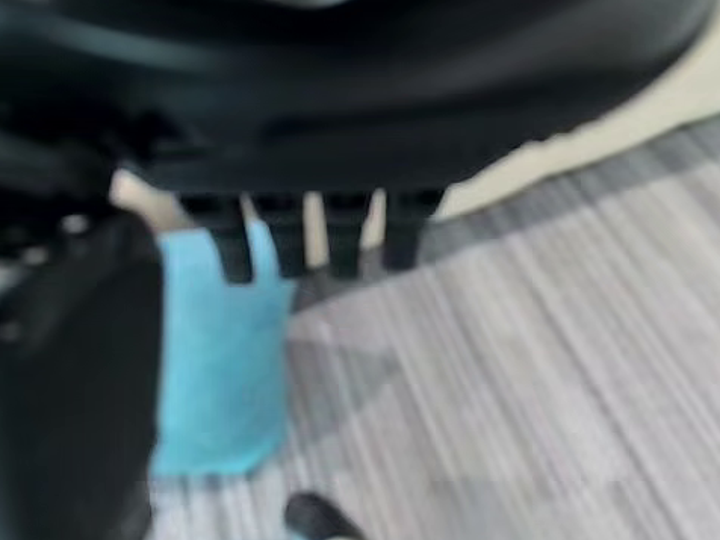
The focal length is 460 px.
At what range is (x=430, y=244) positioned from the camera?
70.3 cm

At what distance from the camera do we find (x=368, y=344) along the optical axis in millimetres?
655

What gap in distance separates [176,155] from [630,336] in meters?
0.653

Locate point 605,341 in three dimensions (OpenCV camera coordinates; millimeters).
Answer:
(313, 92, 599)

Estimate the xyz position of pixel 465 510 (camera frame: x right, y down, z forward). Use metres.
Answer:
(0.125, 0.288, 0.546)

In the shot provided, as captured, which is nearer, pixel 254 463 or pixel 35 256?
pixel 35 256

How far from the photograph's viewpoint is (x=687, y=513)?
51.0 centimetres

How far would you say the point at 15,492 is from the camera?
0.072 m

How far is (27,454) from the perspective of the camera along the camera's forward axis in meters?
0.071

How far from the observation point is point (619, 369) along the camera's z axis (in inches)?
22.93

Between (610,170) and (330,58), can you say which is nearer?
(330,58)

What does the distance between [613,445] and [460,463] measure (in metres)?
0.178

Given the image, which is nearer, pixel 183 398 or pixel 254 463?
pixel 183 398

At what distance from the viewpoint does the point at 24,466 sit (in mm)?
71

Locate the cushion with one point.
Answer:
(220, 371)

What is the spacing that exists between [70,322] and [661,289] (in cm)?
69.6

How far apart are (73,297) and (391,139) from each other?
2.18 inches

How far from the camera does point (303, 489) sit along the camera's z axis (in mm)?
587
